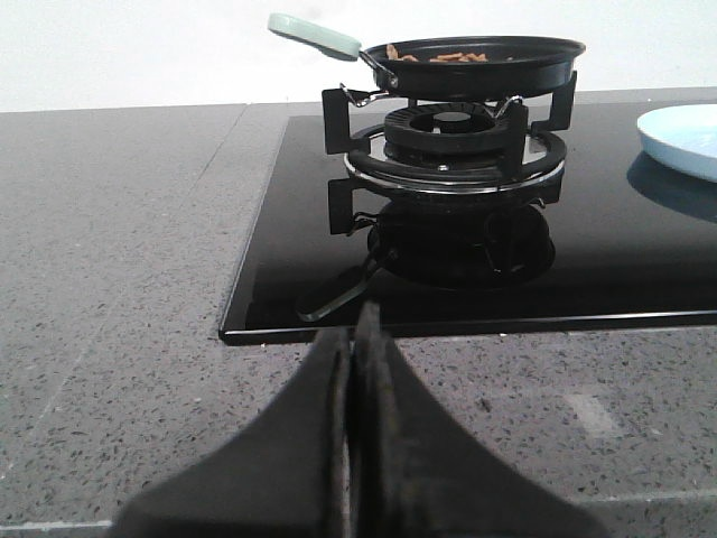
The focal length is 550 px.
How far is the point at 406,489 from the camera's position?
6.2 centimetres

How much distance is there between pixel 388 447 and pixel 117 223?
34.5 centimetres

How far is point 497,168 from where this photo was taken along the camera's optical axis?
39.5cm

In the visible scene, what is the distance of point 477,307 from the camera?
261 mm

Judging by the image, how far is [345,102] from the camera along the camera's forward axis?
1.369ft

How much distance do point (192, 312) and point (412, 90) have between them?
21.5 cm

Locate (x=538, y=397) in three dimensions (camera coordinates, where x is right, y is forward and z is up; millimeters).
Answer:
(68, 210, -58)

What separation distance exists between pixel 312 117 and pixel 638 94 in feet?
1.333

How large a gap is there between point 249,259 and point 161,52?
464 mm

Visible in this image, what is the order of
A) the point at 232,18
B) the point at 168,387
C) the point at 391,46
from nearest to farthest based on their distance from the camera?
the point at 168,387 → the point at 391,46 → the point at 232,18

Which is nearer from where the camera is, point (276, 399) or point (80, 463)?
point (276, 399)

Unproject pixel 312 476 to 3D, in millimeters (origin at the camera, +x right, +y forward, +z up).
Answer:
(-5, 63, -26)

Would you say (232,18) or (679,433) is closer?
(679,433)

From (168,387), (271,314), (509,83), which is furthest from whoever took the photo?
(509,83)

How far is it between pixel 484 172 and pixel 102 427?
285 millimetres

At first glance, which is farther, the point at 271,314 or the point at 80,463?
the point at 271,314

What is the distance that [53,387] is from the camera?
0.736 feet

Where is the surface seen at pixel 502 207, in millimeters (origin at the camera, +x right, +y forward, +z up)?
(94, 363, 24)

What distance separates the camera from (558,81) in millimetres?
370

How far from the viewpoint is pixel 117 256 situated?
328mm

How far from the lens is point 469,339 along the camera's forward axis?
243 mm

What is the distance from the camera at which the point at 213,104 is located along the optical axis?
70.2 centimetres

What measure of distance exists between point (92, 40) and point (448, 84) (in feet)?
1.631
